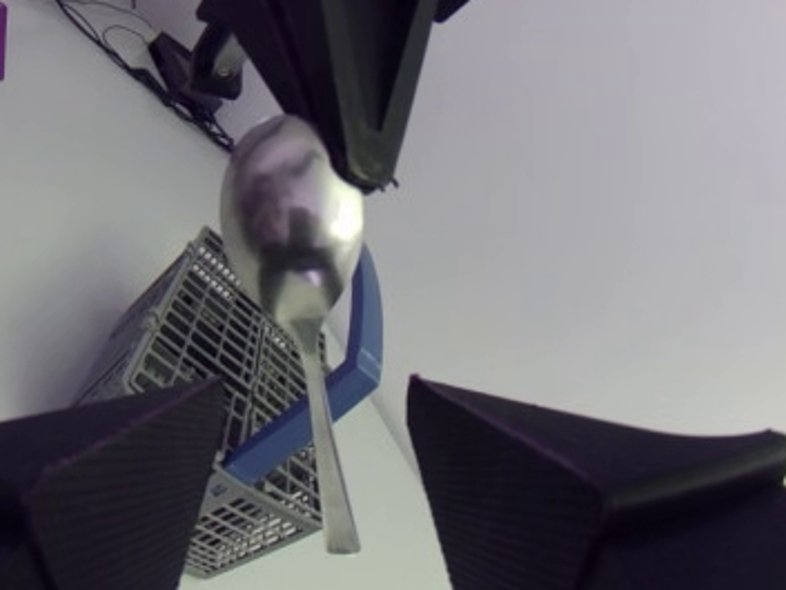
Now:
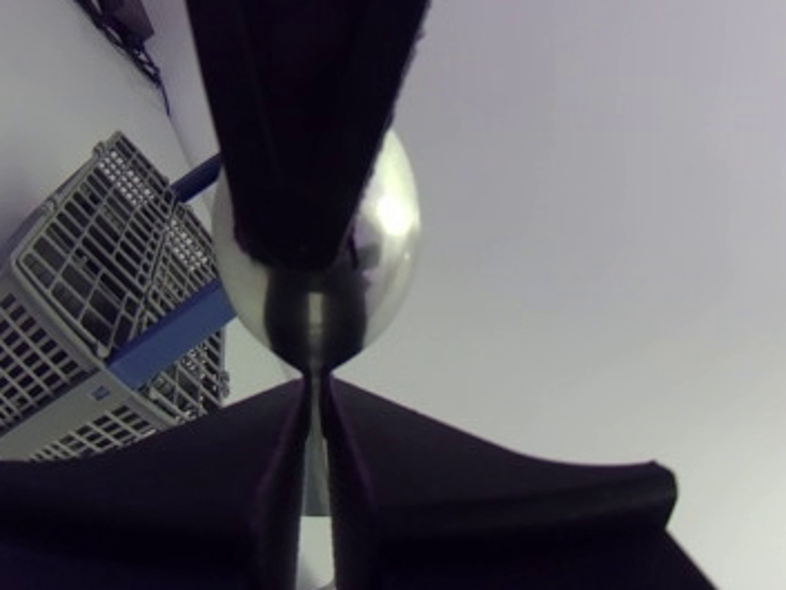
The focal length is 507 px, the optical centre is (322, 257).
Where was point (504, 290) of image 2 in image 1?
[596, 326]
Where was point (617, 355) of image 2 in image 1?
[711, 376]
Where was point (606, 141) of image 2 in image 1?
[679, 160]
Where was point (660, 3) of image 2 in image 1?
[708, 6]
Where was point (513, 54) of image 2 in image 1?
[576, 84]
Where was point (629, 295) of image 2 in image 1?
[717, 314]
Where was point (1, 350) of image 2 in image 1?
hidden
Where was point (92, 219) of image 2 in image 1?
[192, 323]
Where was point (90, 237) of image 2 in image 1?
[193, 342]
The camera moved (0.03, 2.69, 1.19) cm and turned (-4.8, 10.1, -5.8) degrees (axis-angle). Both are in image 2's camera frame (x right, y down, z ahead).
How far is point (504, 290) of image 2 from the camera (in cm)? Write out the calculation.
Same point in image 1: (596, 326)
Lens distortion: too large to triangulate
Estimated depth ~ 67.5 cm
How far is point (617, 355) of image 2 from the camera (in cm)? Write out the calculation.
Same point in image 1: (711, 376)
Lens distortion: too large to triangulate
Estimated depth ~ 60.4 cm
